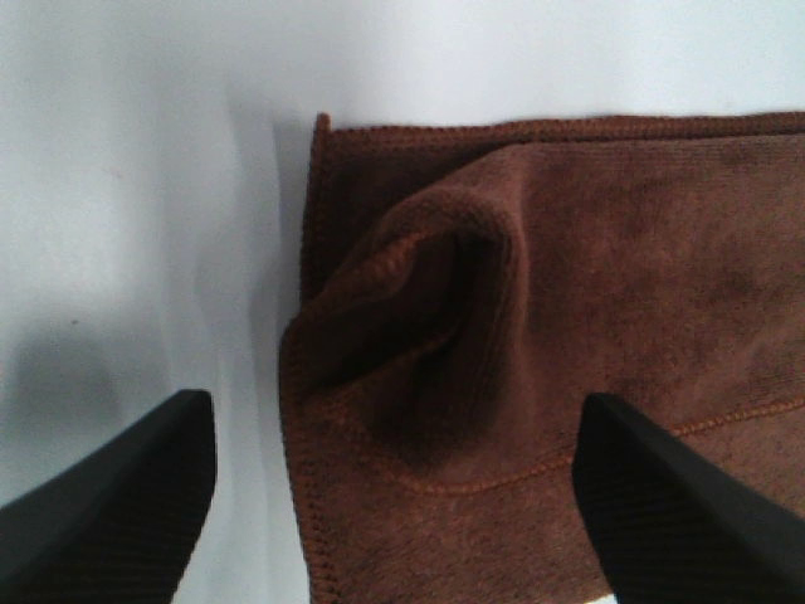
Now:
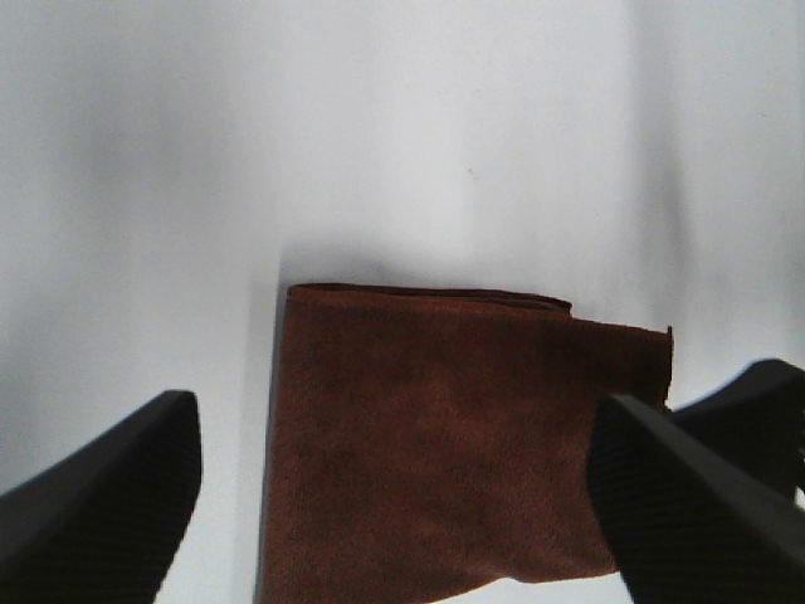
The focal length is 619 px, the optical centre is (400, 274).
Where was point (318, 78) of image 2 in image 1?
out of view
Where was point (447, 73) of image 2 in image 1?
out of view
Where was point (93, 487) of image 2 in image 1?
on the gripper
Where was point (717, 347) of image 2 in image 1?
out of view
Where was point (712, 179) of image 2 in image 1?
out of view
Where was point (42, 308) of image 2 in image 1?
[297, 102]
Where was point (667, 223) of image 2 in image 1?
out of view
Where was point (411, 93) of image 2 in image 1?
out of view
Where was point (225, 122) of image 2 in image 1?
out of view
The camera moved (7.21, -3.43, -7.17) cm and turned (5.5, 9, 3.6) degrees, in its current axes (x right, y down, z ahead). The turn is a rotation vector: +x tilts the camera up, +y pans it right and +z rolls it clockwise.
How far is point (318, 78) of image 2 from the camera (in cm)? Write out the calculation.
Match in image 1: out of view, so can't triangulate
Depth by eye ~ 25.5 cm
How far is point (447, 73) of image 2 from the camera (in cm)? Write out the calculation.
Match in image 1: out of view, so can't triangulate
Depth by eye ~ 28.5 cm
